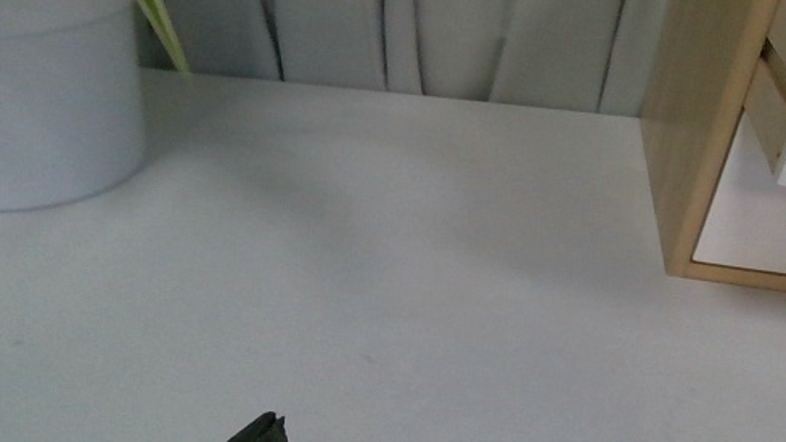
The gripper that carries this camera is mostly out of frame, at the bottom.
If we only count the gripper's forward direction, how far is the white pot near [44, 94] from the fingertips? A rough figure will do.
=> 31 centimetres
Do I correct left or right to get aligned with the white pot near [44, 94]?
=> left
